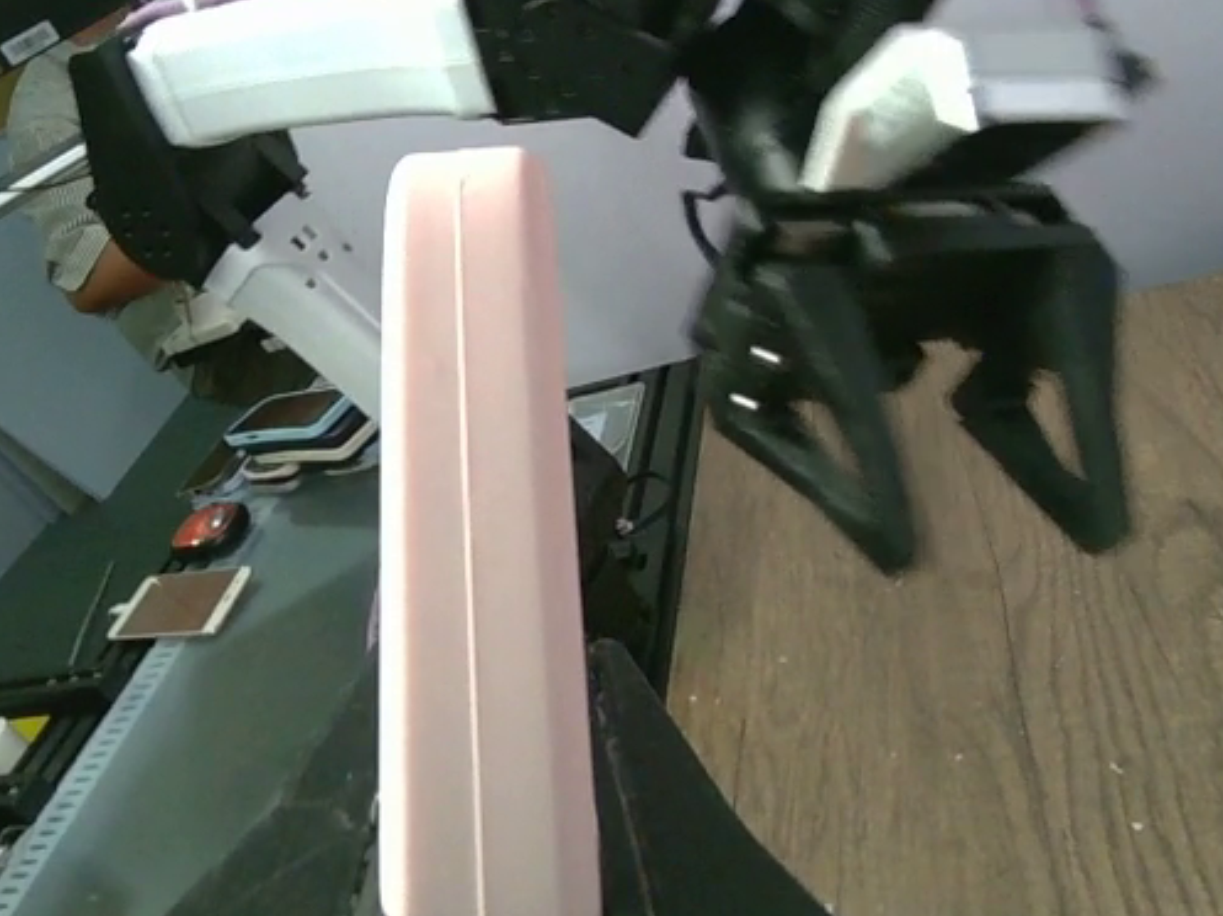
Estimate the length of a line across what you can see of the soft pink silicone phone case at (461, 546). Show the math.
Physical size ≈ 1.3 cm
Edges: (382, 546), (574, 546)
Size in pixels = 574 - 382 = 192 px
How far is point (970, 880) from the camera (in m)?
0.398
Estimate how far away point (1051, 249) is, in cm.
26.0
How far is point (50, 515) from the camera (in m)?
3.524
